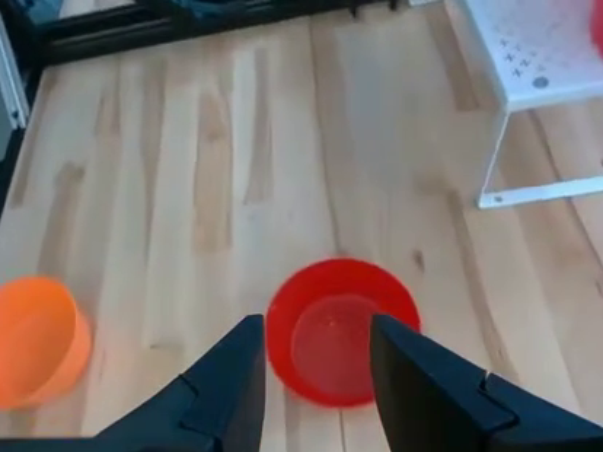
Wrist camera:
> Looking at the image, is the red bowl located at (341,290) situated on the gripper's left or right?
Right.
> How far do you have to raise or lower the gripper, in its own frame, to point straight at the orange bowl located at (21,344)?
178 mm down.
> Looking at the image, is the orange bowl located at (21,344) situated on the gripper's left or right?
Left.
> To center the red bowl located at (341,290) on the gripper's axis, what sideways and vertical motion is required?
39 mm right, then 112 mm down.
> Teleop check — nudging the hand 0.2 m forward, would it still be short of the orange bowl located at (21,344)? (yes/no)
Yes.
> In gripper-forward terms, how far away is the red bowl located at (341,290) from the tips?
Around 275 mm.
